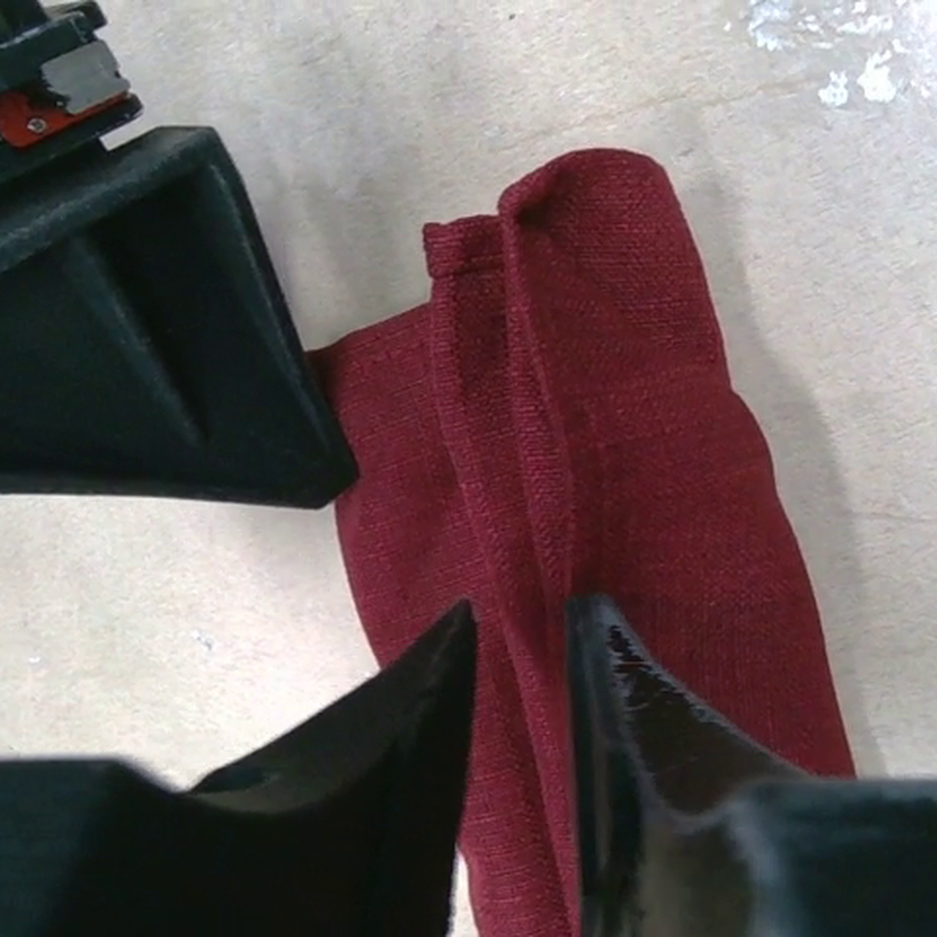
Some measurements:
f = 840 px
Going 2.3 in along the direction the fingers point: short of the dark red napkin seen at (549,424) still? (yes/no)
no
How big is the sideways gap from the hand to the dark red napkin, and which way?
right 0.1 in
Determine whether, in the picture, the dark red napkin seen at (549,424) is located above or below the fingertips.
above
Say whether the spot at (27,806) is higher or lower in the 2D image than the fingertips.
lower
